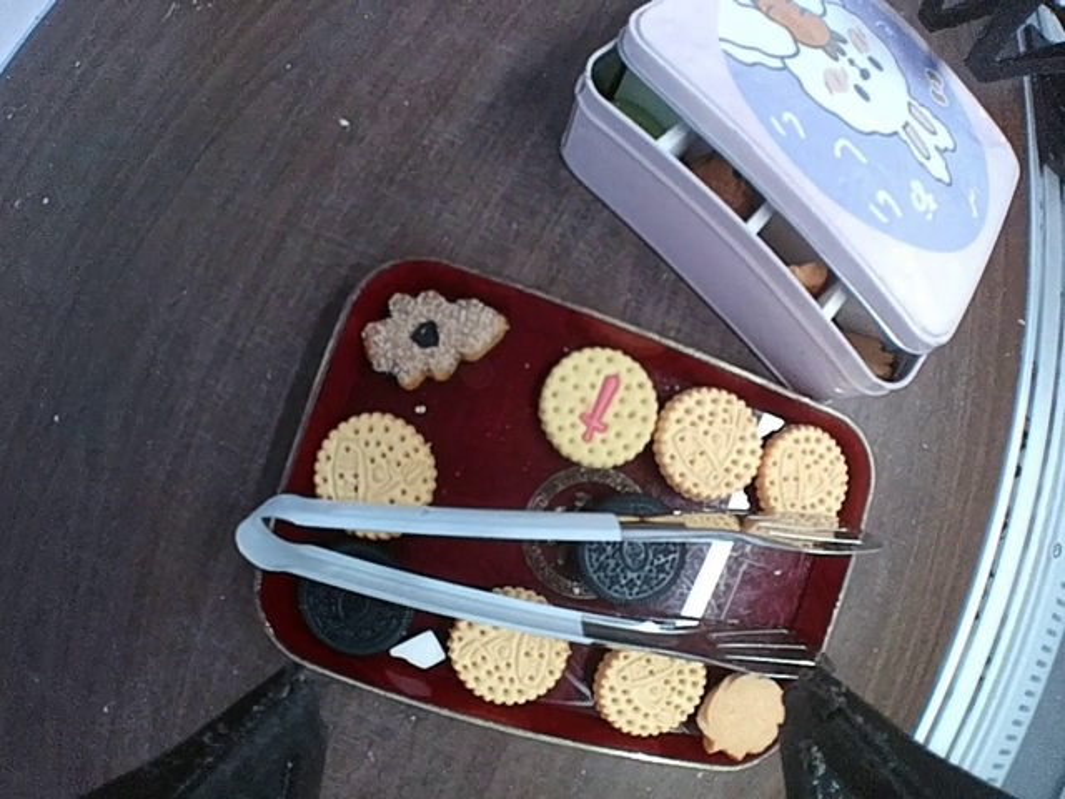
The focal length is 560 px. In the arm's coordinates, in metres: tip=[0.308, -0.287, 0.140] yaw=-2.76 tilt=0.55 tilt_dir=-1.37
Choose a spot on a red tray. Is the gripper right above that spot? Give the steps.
Red tray: at (496, 461)
Spot straight below the gripper: (521, 596)
Error right in the image ≈ -0.009 m
Error up in the image ≈ 0.050 m
Image right, in the arm's axes = (cos(yaw), sin(yaw)) = (cos(-2.76), sin(-2.76)) = (-0.928, -0.372)
Image up, in the arm's axes = (-sin(yaw), cos(yaw)) = (0.372, -0.928)
Move = error right × image right + error up × image up = -0.009 × (-0.928, -0.372) + 0.050 × (0.372, -0.928) = (0.027, -0.043) m
New position = tip + move = (0.308, -0.287) + (0.027, -0.043) = (0.335, -0.330) m
Distance to move = √(0.027² + (-0.043)²) = 0.051 m
Lined up (within 0.02 m)? 0.051 ≥ 0.02, so no
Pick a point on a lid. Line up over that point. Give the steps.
Lid: at (856, 132)
Spot straight below the gripper: (521, 596)
Error right in the image ≈ 0.133 m
Error up in the image ≈ 0.181 m
Image right, in the arm's axes = (cos(yaw), sin(yaw)) = (cos(-2.76), sin(-2.76)) = (-0.928, -0.372)
Image up, in the arm's axes = (-sin(yaw), cos(yaw)) = (0.372, -0.928)
Move = error right × image right + error up × image up = 0.133 × (-0.928, -0.372) + 0.181 × (0.372, -0.928) = (-0.056, -0.217) m
New position = tip + move = (0.308, -0.287) + (-0.056, -0.217) = (0.252, -0.504) m
Distance to move = √((-0.056)² + (-0.217)²) = 0.224 m
Lined up already (within 0.02 m)? 0.224 ≥ 0.02, so no
